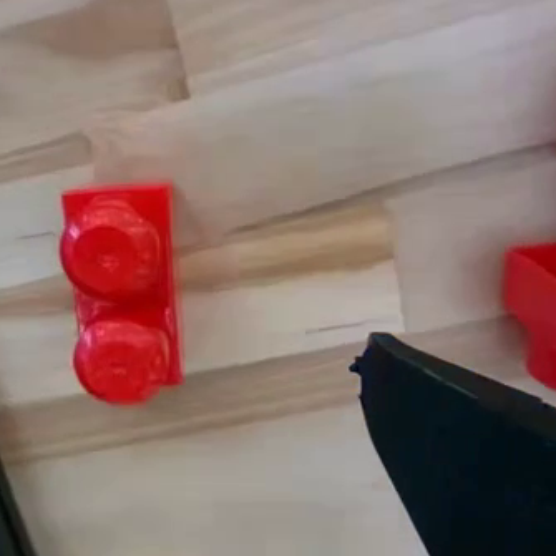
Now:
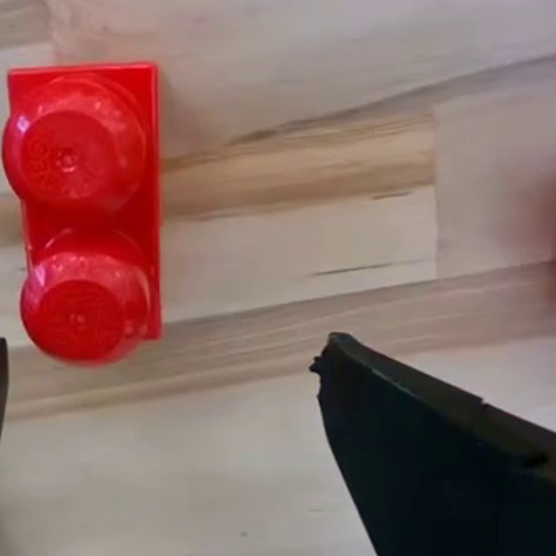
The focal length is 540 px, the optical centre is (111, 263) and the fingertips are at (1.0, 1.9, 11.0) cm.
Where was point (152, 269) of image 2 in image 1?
[171, 332]
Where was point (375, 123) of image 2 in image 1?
[341, 215]
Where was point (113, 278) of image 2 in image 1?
[141, 339]
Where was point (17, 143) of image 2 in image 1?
[70, 246]
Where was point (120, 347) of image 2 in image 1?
[148, 392]
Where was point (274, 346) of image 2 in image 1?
[278, 390]
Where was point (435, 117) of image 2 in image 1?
[387, 209]
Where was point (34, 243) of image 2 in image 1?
[82, 315]
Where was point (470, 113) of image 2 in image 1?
[415, 205]
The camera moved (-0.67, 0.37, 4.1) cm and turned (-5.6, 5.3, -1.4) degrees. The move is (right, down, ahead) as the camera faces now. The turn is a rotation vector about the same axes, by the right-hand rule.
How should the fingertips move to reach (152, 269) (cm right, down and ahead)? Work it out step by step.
In image 1: (171, 332)
Lens distortion: small
With the camera's turn undone = (171, 332) rotated by (5.6, -5.3, 1.4) degrees = (119, 279)
Parallax in x = 119 - 152 = -33 px
Pixels from centre = 119 - 111 = 8 px
Depth = (focal length * move right - pixels from centre * move ahead) / parallax = (540 * (-0.67) - 8 * 4.1) / (-33) = (-361.8 - 32.8) / (-33) = -394.6 / (-33) = 12.0 cm
Right of the camera = (x - centre x) * depth / focal length = (152 - 111) * 12.0 / 540 = 0.9 cm
Down from the camera = (y - centre y) * depth / focal length = (269 - 263) * 12.0 / 540 = 0.1 cm
Offset = (right, down, depth) - fingertips = (0.9, 0.1, 12.0) - (1.0, 1.9, 11.0) = (-0.1, -1.8, 1.0) cm
Between the fingers? no
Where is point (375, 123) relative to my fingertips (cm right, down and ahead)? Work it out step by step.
In image 1: (341, 215)
Lens distortion: small
With the camera's turn undone = (341, 215) rotated by (5.6, -5.3, 1.4) degrees = (288, 169)
Parallax in x = 288 - 375 = -87 px
Pixels from centre = 288 - 111 = 177 px
Depth = (focal length * move right - pixels from centre * move ahead) / parallax = (540 * (-0.67) - 177 * 4.1) / (-87) = (-361.8 - 725.7) / (-87) = -1087.5 / (-87) = 12.5 cm
Right of the camera = (x - centre x) * depth / focal length = (375 - 111) * 12.5 / 540 = 6.1 cm
Down from the camera = (y - centre y) * depth / focal length = (123 - 263) * 12.5 / 540 = -3.2 cm
Offset = (right, down, depth) - fingertips = (6.1, -3.2, 12.5) - (1.0, 1.9, 11.0) = (5.1, -5.1, 1.5) cm
Between the fingers? no
